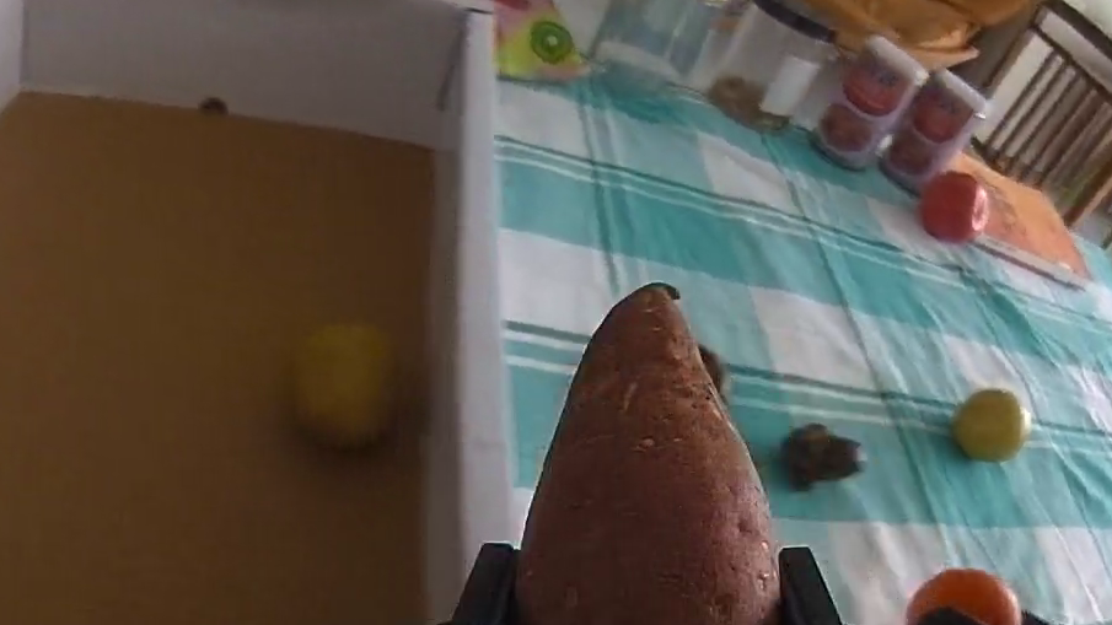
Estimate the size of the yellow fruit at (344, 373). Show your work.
True span ≈ 4.8 cm
Edges: (344, 324), (344, 451)
Span in the image = 451 - 324 = 127 px
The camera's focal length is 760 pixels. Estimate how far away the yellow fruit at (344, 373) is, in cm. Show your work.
Distance from the camera = focal length × true span / span in the image = 760 × 4.8 / 127 = 28.7 cm
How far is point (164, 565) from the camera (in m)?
0.227
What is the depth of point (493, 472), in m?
0.203
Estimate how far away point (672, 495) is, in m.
0.103
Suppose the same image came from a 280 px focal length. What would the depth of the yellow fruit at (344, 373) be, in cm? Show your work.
Distance from the camera = focal length × true span / span in the image = 280 × 4.8 / 127 = 10.6 cm
